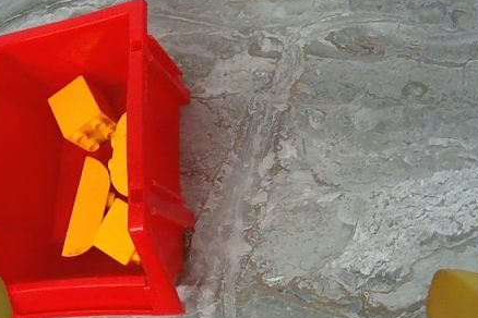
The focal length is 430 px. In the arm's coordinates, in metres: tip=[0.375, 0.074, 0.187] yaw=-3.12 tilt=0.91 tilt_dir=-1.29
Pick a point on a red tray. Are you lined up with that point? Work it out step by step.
Red tray: pixel (14, 179)
Going straight down, the gripper lands at: (314, 311)
Gap right in the image ≈ -0.177 m
Gap up in the image ≈ 0.084 m
Image right, in the arm's axes = (cos(yaw), sin(yaw)) = (cos(-3.12), sin(-3.12)) = (-1.000, -0.022)
Image up, in the arm's axes = (-sin(yaw), cos(yaw)) = (0.022, -1.000)
Move = gap right × image right + gap up × image up = -0.177 × (-1.000, -0.022) + 0.084 × (0.022, -1.000) = (0.179, -0.080) m
New position = tip + move = (0.375, 0.074) + (0.179, -0.080) = (0.554, -0.006) m
Length of the move = √(0.179² + (-0.080)²) = 0.196 m
Lined up (within 0.02 m)? 0.196 ≥ 0.02, so no
